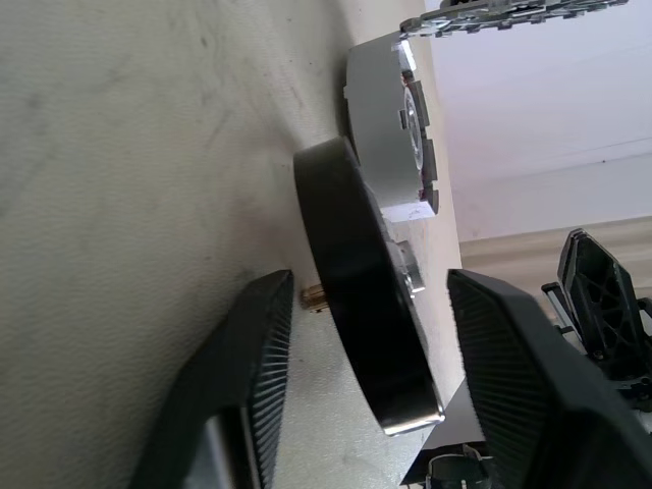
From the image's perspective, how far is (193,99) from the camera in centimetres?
8.8

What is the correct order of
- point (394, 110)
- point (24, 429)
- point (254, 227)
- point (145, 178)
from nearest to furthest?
point (24, 429) → point (145, 178) → point (254, 227) → point (394, 110)

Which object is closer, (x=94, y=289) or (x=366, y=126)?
(x=94, y=289)

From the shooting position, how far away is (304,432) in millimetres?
110

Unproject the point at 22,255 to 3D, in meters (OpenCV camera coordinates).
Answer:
(-0.043, 0.001, 0.055)

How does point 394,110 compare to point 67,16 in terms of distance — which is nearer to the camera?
point 67,16

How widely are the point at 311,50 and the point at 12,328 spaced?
5.46 inches

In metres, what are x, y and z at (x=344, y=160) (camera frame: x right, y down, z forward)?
(0.004, -0.023, 0.105)

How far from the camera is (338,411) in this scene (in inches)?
5.22

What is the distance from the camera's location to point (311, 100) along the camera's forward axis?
0.492 feet

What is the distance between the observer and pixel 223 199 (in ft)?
0.30

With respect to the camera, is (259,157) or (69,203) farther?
(259,157)

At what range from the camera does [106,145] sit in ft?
0.22

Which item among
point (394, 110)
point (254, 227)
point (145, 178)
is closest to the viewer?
point (145, 178)

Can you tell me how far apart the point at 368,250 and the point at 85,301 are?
0.05m

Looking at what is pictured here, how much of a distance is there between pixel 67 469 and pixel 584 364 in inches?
3.18

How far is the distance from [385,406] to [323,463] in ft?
0.14

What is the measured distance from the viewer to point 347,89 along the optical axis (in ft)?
0.58

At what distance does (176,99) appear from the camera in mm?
84

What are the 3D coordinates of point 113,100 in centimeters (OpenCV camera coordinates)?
(-3.8, -2.6, 7.0)

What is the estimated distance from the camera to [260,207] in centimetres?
10.7

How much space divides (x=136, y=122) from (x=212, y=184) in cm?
2.1

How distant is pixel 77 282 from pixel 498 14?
19.5 centimetres
